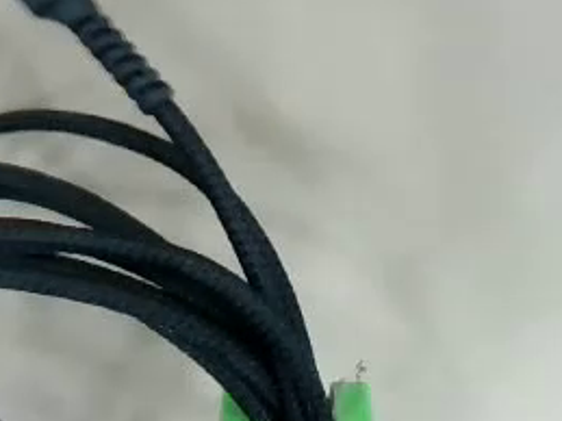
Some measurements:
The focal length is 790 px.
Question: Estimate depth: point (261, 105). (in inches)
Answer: 7.3 inches

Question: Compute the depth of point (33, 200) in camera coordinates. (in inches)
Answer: 6.2 inches

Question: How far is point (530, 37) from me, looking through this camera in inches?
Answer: 6.9 inches

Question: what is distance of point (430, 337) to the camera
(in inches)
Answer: 8.1 inches

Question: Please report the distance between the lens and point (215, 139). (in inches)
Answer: 7.4 inches

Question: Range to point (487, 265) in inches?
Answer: 7.8 inches

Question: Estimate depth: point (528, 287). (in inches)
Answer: 7.8 inches

